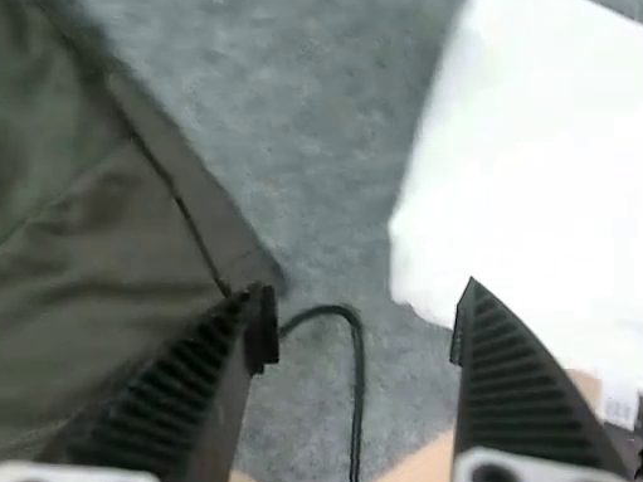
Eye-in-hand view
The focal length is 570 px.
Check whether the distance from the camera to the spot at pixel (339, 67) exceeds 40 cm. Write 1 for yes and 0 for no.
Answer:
0
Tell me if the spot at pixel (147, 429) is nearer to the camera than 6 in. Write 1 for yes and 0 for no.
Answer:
1
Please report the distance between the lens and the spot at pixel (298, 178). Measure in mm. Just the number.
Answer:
223
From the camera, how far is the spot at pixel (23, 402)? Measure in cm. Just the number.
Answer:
21
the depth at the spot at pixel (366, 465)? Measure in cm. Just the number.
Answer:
24
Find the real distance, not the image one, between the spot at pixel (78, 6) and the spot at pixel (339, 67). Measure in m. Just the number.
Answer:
0.10
